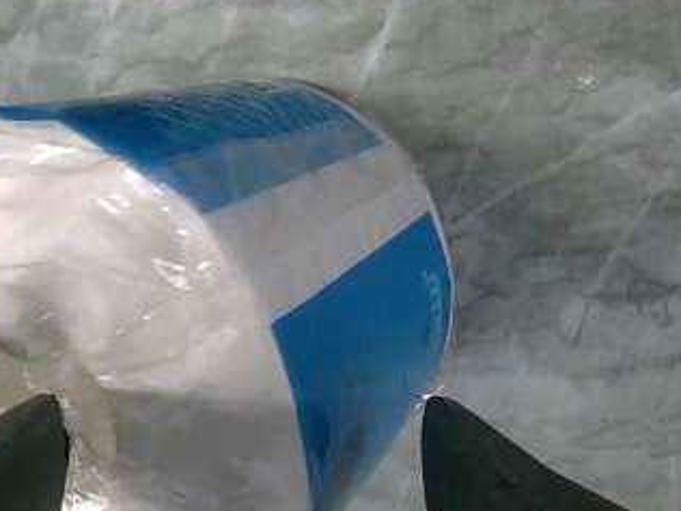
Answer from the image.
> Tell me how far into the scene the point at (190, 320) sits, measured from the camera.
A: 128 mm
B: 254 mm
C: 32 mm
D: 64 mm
A
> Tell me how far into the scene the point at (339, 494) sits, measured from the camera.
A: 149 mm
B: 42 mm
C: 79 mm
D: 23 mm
A
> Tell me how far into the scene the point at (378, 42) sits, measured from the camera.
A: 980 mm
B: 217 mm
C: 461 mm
B
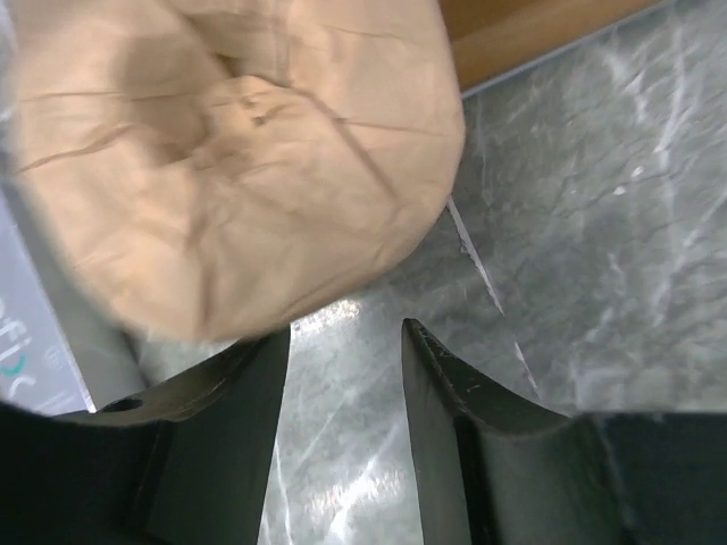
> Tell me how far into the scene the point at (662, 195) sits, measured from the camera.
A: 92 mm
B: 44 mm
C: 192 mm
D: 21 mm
C
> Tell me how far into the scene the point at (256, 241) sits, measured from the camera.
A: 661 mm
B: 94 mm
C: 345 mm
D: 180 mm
B
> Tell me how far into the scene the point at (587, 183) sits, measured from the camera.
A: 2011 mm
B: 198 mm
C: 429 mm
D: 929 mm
B
